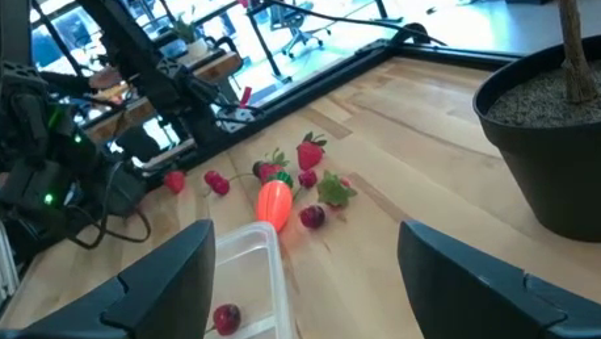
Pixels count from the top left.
Prompt: Estimate how far from the lens the potted plant at (595, 142) is. Measure in mm.
Response: 229 millimetres.

Prompt: distance camera the surface at (446, 88)
Measure in mm.
Response: 569 millimetres.

Prompt: I want to know how far the surface at (407, 7) is from the camera. Measure in mm.
Response: 3867 millimetres.

